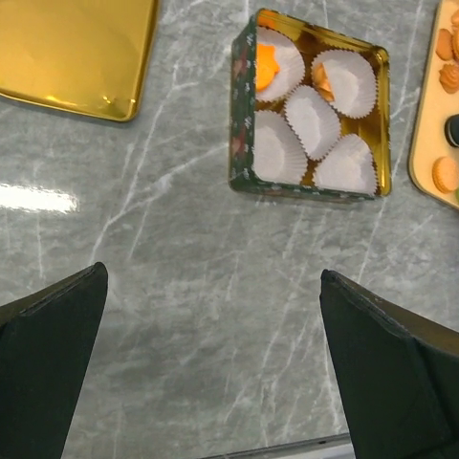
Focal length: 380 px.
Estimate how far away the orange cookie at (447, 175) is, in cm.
52.8
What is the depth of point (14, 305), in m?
0.10
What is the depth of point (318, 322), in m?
0.42
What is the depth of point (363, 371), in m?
0.10
